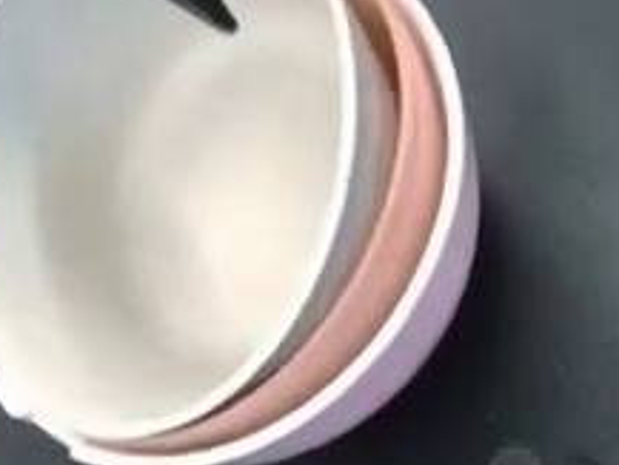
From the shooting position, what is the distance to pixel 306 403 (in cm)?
28.1

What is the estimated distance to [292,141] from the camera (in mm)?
359

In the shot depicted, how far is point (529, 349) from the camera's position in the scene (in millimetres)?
352

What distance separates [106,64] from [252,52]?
0.180 ft

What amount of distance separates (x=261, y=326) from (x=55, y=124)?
107 mm

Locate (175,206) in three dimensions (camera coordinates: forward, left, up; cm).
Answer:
(37.5, 5.1, 0.9)

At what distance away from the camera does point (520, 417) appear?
1.119 ft

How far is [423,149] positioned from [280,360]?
0.257ft

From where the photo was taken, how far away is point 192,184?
1.228 feet

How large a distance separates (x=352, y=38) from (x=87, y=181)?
13.5 centimetres

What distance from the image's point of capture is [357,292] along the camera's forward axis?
0.277 meters

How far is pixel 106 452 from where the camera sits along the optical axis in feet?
1.015

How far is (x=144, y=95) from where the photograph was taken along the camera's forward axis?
369mm

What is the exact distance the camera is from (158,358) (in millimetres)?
350

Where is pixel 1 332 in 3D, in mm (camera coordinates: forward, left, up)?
(333, 106, -36)

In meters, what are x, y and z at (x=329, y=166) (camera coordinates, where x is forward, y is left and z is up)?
(0.352, -0.009, 0.024)

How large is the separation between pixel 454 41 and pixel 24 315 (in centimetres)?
22.6

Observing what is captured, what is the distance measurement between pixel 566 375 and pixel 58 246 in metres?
0.197
